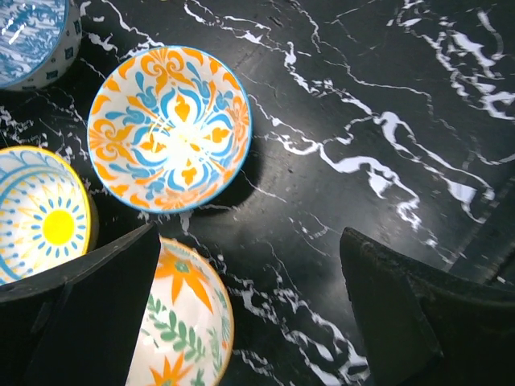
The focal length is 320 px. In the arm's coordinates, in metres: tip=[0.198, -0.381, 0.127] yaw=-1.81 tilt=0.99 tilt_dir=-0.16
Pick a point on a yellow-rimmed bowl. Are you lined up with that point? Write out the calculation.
Yellow-rimmed bowl: pixel (49, 225)
Going straight down, the gripper lands at: (266, 233)
Error right in the image: about -0.192 m
Error up in the image: about 0.006 m
Image right, in the arm's axes = (cos(yaw), sin(yaw)) = (cos(-1.81), sin(-1.81)) = (-0.237, -0.972)
Image up, in the arm's axes = (-sin(yaw), cos(yaw)) = (0.972, -0.237)
Move = error right * image right + error up * image up = -0.192 * (-0.237, -0.972) + 0.006 * (0.972, -0.237) = (0.051, 0.185) m
Target = tip + move = (0.198, -0.381) + (0.051, 0.185) = (0.249, -0.196) m
Length of the move = sqrt(0.051^2 + 0.185^2) = 0.192 m
Lined up (within 0.02 m)? 0.192 >= 0.02, so no
